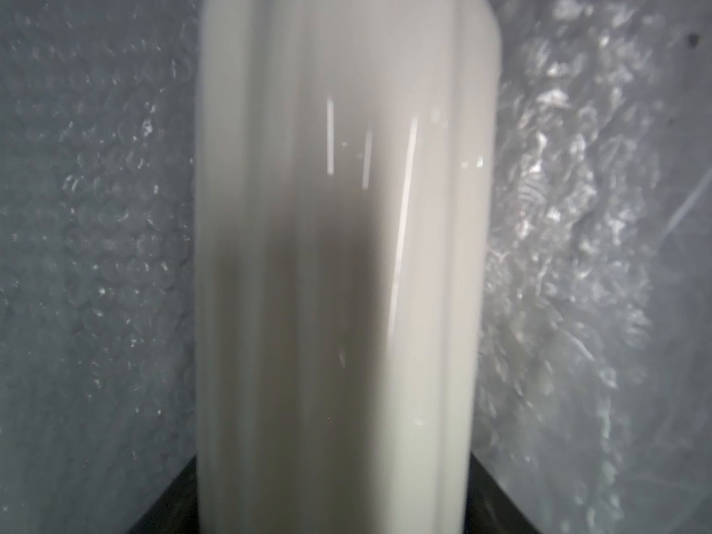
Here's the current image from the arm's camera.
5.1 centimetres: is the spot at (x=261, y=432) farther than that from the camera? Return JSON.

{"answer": true}

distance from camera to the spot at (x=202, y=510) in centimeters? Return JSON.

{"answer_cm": 6.0}

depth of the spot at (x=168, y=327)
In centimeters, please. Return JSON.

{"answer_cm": 10.9}

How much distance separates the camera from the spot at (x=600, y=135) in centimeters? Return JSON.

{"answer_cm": 8.4}

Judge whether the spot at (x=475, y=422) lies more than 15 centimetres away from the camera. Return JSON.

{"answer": false}

